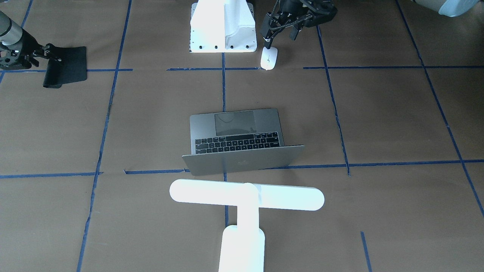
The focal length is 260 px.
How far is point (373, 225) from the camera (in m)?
0.782
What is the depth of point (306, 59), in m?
1.029
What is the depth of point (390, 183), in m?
0.844
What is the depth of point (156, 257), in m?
0.725
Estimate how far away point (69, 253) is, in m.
0.721
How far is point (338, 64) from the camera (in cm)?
103.1
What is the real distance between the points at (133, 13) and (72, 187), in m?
0.740
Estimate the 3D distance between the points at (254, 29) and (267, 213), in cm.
73.1
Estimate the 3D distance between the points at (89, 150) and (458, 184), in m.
1.204
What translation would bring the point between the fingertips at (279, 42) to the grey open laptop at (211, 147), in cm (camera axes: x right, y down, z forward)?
-20.4, 29.8, 12.2
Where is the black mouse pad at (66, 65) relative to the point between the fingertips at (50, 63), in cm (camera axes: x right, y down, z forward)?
4.5, 0.1, 2.1
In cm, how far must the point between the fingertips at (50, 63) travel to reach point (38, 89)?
10.6
